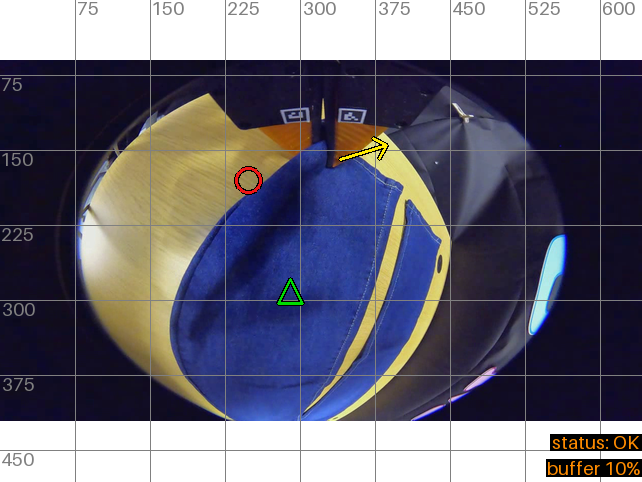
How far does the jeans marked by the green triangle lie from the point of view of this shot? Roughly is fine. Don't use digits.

eleven centimetres

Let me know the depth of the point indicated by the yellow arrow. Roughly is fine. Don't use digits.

twenty-one centimetres

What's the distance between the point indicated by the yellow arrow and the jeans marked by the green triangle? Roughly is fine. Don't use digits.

twenty-eight centimetres

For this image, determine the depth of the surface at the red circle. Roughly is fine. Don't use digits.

ten centimetres

